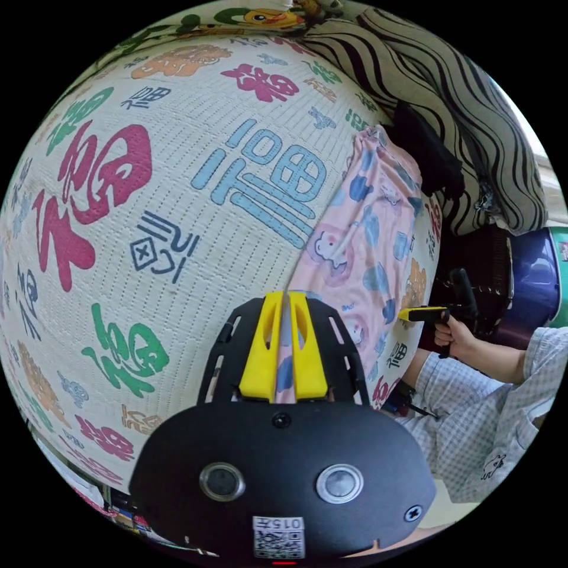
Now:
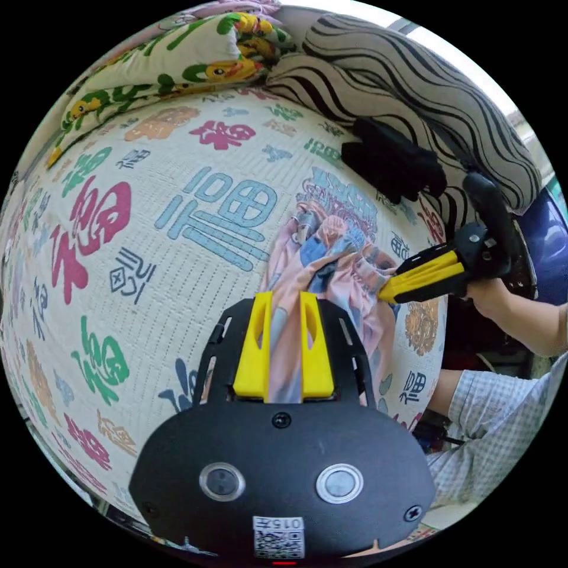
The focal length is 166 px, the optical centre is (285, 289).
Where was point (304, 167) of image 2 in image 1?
[347, 141]
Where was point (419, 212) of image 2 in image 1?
[426, 204]
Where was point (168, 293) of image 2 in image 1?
[217, 269]
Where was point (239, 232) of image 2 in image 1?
[293, 206]
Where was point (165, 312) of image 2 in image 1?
[215, 290]
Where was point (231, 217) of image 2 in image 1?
[284, 187]
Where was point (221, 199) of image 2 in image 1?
[272, 163]
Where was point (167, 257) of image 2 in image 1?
[212, 226]
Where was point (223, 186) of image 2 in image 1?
[272, 147]
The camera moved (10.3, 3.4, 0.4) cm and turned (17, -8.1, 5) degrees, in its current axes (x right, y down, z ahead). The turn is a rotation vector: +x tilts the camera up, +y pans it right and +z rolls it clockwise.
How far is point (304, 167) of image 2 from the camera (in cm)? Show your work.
Same point in image 1: (347, 141)
Lens distortion: too large to triangulate
Estimated depth ~ 30.6 cm
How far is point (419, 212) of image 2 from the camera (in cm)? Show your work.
Same point in image 1: (426, 204)
Lens distortion: too large to triangulate
Estimated depth ~ 46.1 cm
